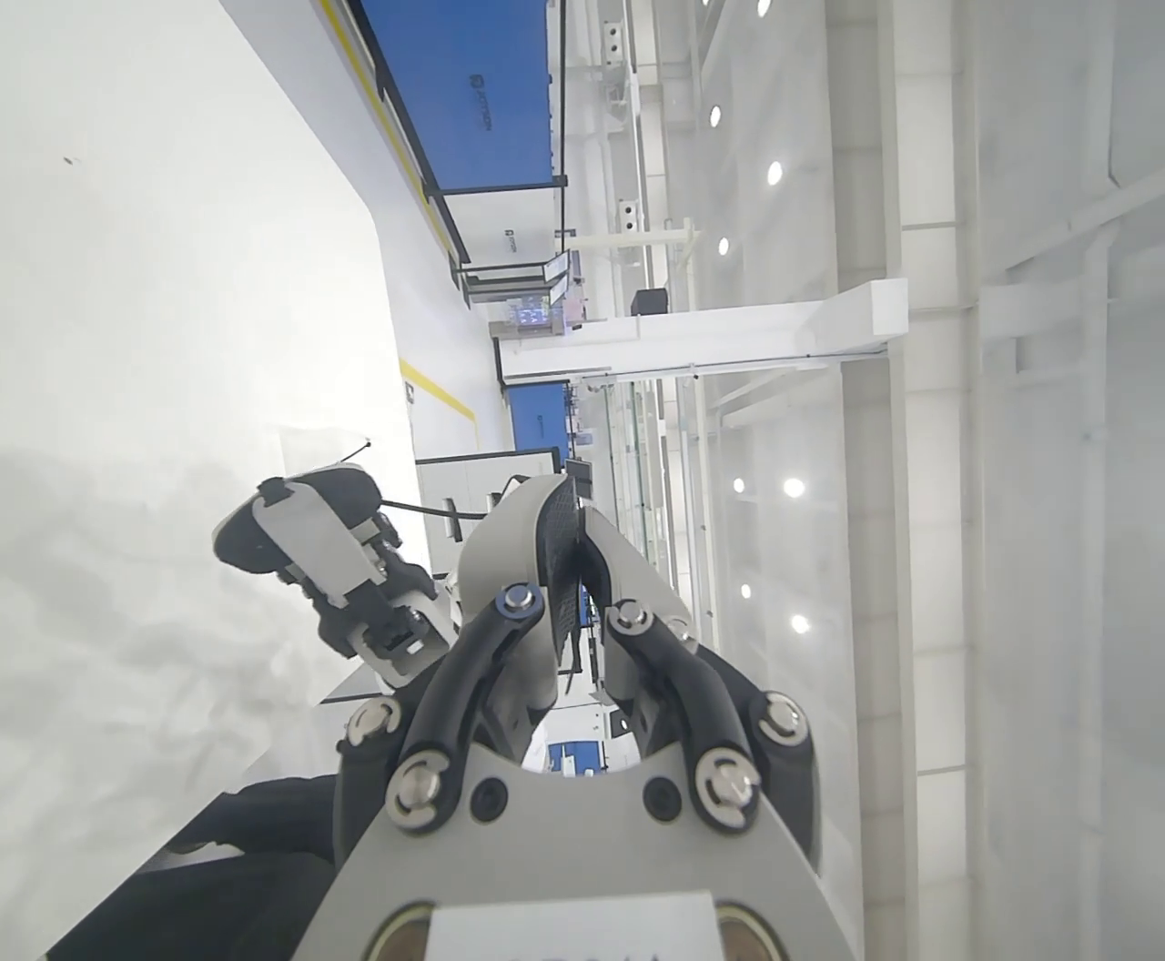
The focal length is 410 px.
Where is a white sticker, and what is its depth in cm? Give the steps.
Position in the image: (657, 925)
Endpoints: (430, 926), (716, 926)
Apparent span = 716 - 430 = 286 px
Physical span ≈ 3.3 cm
Depth = focal length × physical span / apparent span = 410 × 3.3 / 286 = 4.7 cm
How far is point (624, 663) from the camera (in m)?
0.087
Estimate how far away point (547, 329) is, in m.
3.505
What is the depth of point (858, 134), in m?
2.644
